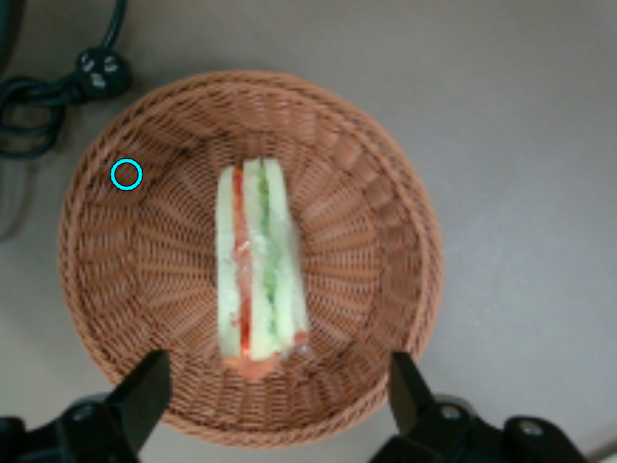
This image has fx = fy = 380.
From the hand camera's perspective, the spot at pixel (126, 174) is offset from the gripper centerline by 7.9 cm up.
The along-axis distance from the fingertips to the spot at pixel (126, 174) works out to 15.4 cm.
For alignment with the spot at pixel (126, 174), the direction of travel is left.
